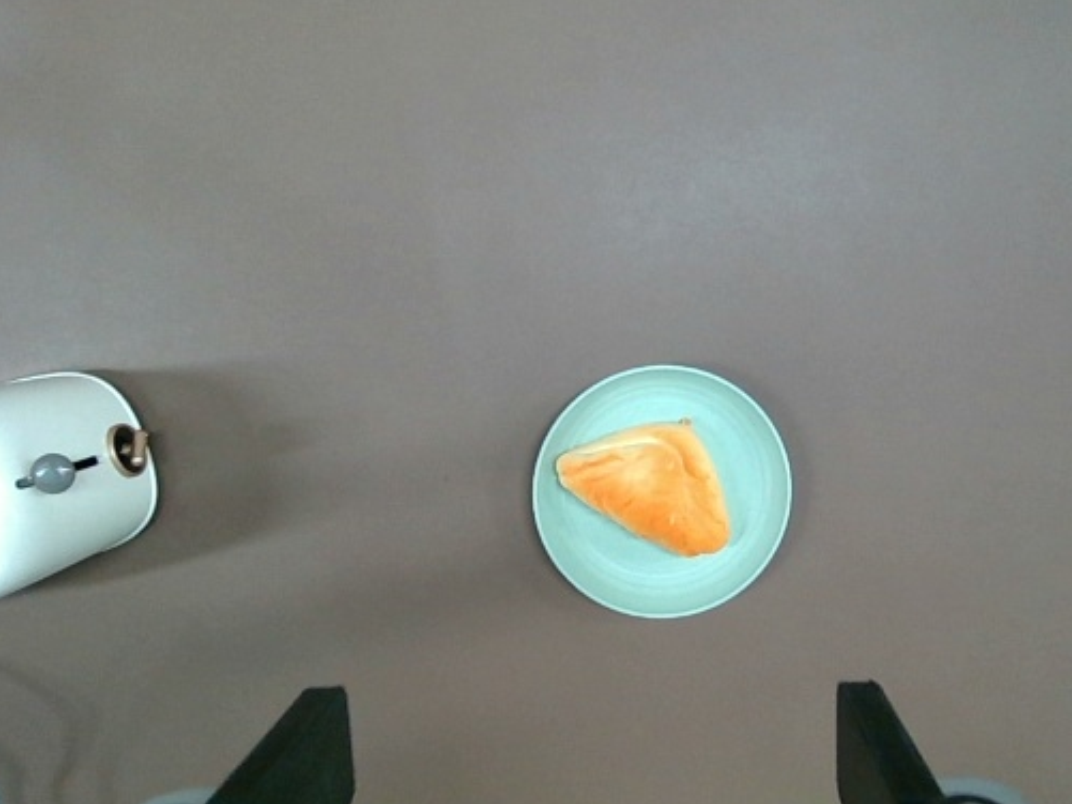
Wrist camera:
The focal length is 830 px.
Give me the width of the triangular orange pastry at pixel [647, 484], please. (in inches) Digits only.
3.7

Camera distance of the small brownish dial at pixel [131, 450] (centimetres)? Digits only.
59.0

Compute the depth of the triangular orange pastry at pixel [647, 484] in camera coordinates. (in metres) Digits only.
0.614

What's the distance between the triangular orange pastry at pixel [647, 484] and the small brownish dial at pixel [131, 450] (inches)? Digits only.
14.7

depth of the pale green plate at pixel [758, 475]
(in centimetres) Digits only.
65.2

